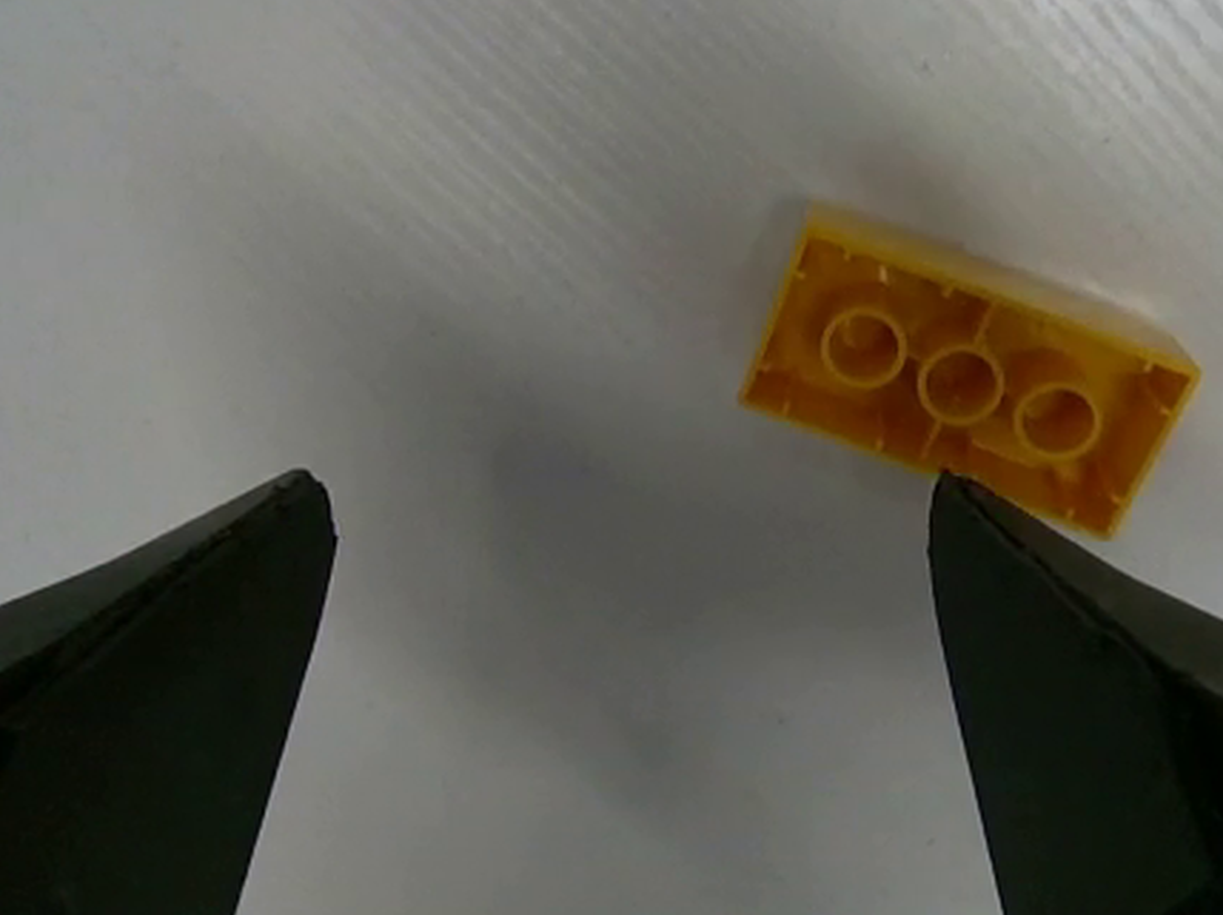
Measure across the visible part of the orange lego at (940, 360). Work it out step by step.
True span ≈ 6.3 cm
Edges: (779, 301), (1161, 441)
Span in the image = √((1161 − 779)² + (441 − 301)²) = 407 px
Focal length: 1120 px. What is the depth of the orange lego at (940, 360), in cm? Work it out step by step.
Distance from the camera = focal length × true span ÷ span in the image = 1120 × 6.3 ÷ 407 = 17.3 cm
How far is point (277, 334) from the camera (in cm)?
21.6
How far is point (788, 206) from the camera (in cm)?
19.1
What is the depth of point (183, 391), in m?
0.224
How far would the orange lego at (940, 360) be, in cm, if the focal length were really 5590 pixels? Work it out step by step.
Distance from the camera = focal length × true span ÷ span in the image = 5590 × 6.3 ÷ 407 = 86.5 cm
